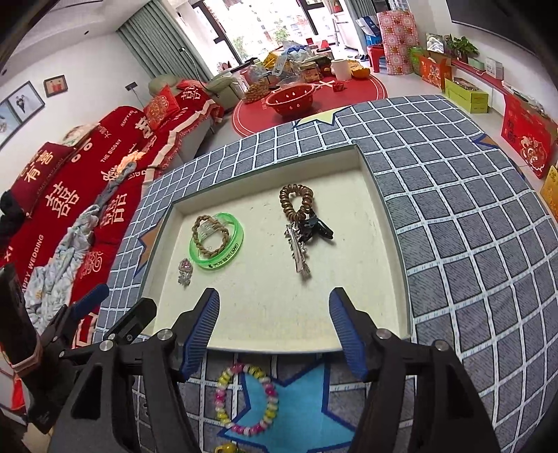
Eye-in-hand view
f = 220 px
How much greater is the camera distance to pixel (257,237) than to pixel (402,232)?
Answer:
2.6 in
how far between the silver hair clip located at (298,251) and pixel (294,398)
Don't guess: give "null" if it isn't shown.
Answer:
5.3 in
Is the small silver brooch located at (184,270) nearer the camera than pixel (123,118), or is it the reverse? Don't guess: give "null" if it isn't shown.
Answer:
The small silver brooch located at (184,270)
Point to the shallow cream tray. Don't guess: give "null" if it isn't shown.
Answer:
(390,264)
